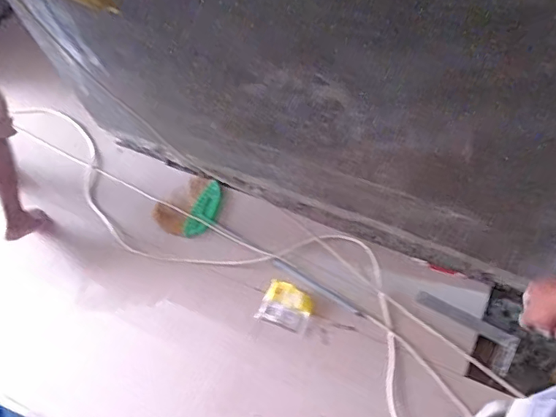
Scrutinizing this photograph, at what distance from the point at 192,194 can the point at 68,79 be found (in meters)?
0.525

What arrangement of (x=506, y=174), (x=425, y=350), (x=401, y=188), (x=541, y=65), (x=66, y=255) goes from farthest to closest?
1. (x=66, y=255)
2. (x=425, y=350)
3. (x=401, y=188)
4. (x=506, y=174)
5. (x=541, y=65)

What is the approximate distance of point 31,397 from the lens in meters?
1.418

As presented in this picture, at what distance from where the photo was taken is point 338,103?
3.462 ft

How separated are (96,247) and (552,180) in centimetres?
132.8

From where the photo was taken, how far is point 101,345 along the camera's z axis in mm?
1497

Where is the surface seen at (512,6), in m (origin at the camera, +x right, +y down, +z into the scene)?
(0.293, -0.252, 0.610)

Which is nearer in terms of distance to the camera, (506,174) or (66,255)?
(506,174)

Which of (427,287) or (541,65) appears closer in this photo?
(541,65)

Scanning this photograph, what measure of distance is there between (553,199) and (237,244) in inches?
36.17

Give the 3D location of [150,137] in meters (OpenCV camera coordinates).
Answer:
(-0.411, -0.229, 1.623)

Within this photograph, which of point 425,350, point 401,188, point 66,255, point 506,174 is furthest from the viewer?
point 66,255

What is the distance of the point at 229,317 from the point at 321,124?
0.666 meters

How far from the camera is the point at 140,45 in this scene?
1207mm

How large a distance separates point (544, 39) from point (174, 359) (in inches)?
48.06

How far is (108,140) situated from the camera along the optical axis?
5.809 ft

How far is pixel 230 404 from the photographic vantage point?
4.502 feet

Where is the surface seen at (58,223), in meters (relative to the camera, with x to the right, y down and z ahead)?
(-0.715, 0.048, 1.647)

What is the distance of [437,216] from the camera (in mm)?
1276

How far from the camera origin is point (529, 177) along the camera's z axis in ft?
3.240

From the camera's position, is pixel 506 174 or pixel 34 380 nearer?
pixel 506 174

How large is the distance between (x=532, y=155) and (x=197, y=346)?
102.5 centimetres

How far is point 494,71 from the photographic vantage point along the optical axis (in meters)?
0.758
